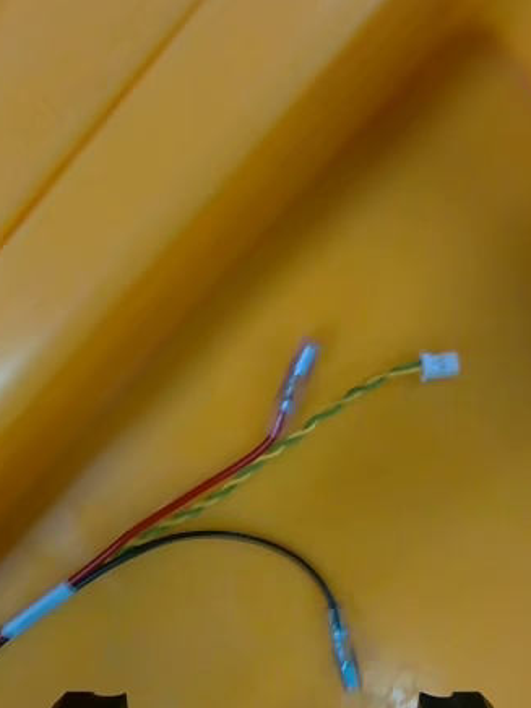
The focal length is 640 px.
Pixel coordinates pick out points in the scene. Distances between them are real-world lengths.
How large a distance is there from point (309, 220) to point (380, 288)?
21 millimetres

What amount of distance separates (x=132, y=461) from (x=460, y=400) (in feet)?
0.255

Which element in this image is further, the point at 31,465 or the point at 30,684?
the point at 30,684

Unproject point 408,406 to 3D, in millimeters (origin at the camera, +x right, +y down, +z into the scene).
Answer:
(33, 12, 146)

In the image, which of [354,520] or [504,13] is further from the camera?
[354,520]

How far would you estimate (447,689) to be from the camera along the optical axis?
159 millimetres

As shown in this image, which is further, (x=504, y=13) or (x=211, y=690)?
(x=211, y=690)

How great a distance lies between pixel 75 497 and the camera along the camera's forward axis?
15.3cm

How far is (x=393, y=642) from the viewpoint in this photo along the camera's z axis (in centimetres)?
15.7

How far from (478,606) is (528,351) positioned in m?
0.065

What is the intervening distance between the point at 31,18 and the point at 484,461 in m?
0.136

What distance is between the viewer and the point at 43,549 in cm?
15.6

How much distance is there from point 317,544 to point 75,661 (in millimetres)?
71

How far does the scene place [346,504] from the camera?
15.1 centimetres

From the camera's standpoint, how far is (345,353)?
0.145 m

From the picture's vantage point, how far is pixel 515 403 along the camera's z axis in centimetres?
14.5

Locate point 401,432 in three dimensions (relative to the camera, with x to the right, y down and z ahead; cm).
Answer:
(3.2, 1.8, 14.8)

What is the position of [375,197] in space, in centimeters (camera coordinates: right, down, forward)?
(2.4, -3.3, 13.9)

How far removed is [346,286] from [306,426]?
0.033m

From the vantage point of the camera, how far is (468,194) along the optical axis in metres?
0.138

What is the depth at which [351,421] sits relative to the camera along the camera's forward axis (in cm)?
14.8
